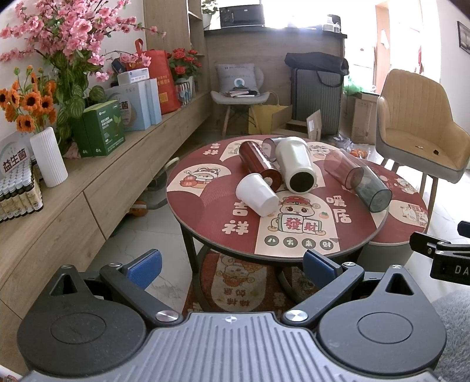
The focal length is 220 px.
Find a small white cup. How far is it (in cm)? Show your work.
Position in the image: (253, 191)
Edges: (242, 179), (274, 211)
Apparent span = √((274 - 242)² + (211 - 179)²) = 45 px
Actual span ≈ 8.4 cm
Depth = focal length · actual span / apparent span = 220 · 8.4 / 45 = 41.1 cm
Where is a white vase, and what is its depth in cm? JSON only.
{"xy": [53, 171], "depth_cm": 53.8}
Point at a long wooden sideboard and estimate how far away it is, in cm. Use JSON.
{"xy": [82, 211], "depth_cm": 56.9}
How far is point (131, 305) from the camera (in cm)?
6.4
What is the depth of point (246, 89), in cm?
157.2
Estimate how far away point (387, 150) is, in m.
0.738
